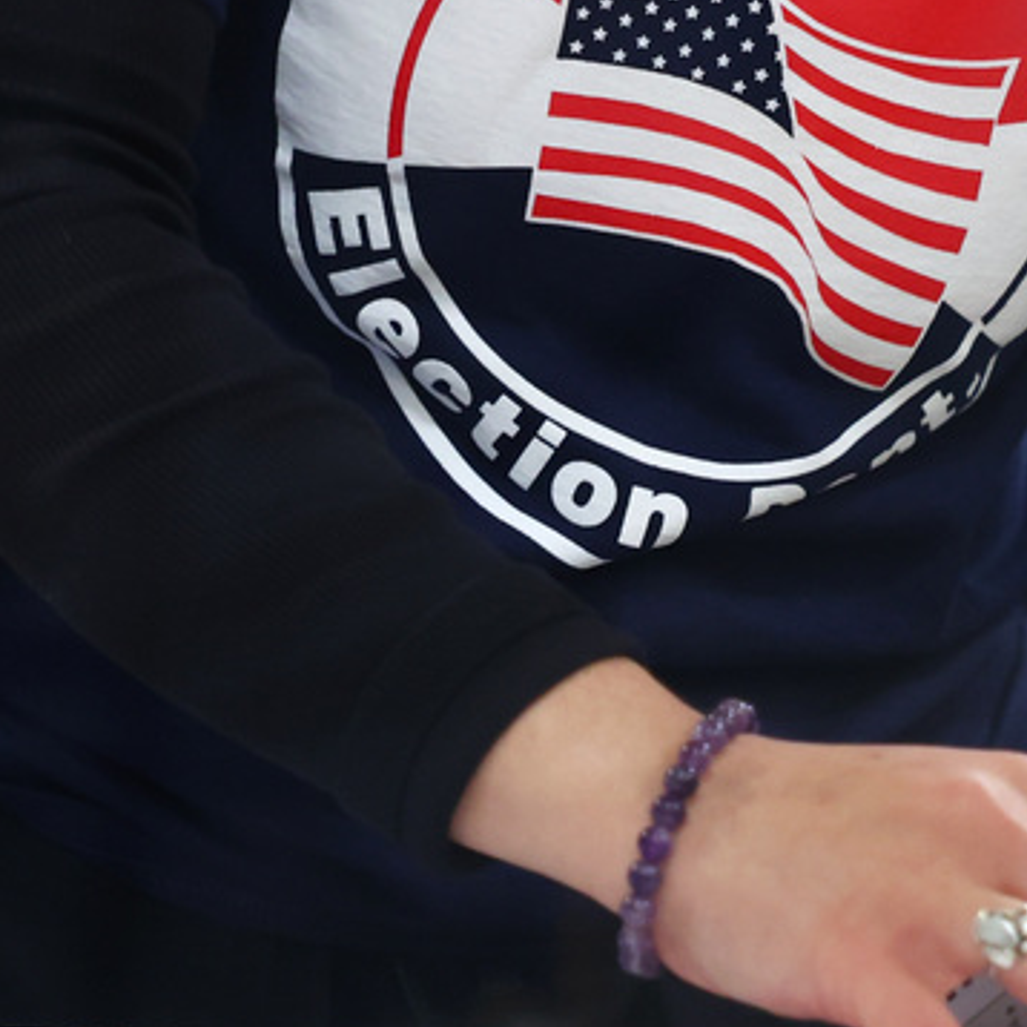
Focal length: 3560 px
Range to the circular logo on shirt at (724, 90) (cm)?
About 90.1 centimeters

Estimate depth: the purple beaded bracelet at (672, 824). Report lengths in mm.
About 762 millimeters

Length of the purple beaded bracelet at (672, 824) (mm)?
About 63 millimeters

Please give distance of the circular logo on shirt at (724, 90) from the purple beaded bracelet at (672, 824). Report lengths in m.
About 0.226 meters

